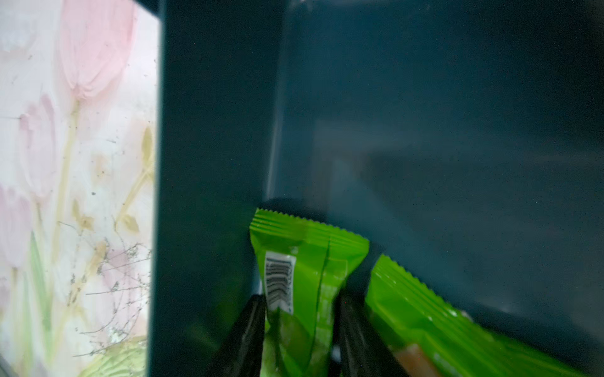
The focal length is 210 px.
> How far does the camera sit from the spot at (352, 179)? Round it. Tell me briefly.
About 10 cm from the camera.
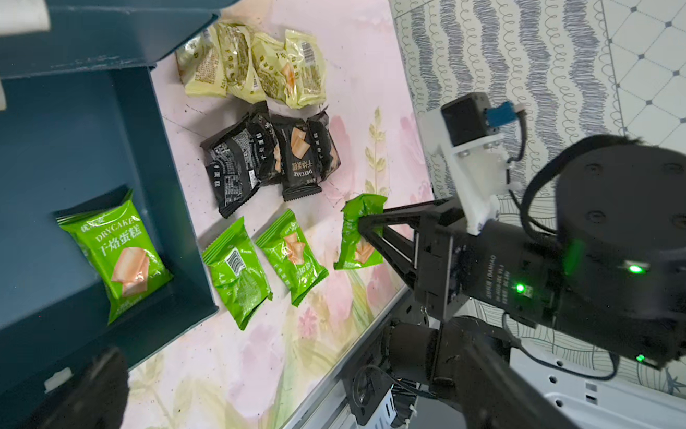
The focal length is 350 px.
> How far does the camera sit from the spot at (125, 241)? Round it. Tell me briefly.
About 23 cm from the camera.
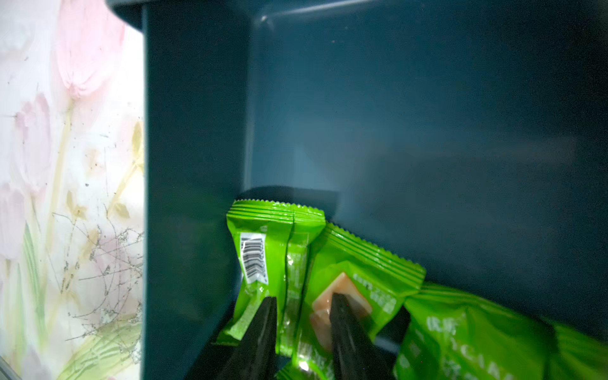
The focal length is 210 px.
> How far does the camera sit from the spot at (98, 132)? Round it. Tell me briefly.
About 19 cm from the camera.
